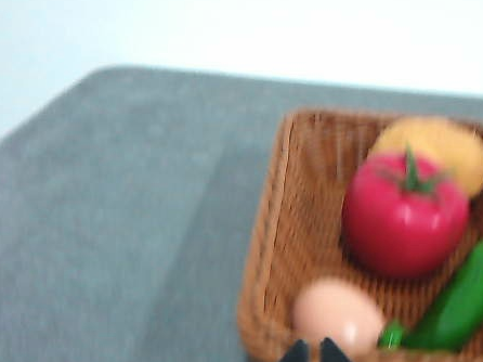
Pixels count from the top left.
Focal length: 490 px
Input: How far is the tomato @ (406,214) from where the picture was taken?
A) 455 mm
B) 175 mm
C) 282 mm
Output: C)
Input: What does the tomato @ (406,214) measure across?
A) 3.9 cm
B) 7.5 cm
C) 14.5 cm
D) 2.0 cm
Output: B)
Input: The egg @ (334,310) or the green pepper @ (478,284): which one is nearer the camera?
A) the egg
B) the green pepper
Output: A)
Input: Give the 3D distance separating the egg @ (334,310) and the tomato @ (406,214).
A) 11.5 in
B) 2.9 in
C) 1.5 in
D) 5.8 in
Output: B)
